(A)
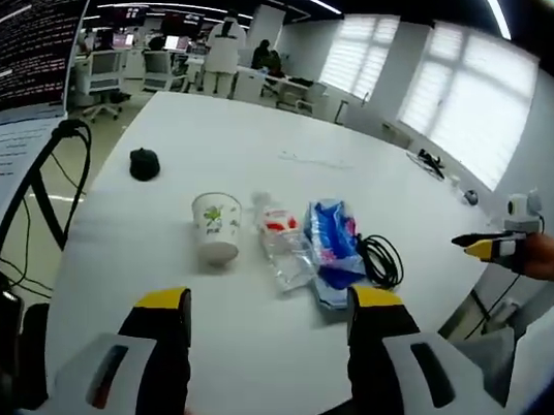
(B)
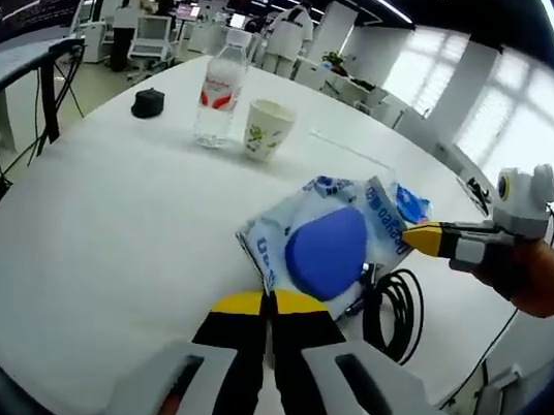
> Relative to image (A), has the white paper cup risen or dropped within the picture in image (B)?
risen
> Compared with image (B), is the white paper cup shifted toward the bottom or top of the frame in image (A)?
bottom
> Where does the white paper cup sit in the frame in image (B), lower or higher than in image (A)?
higher
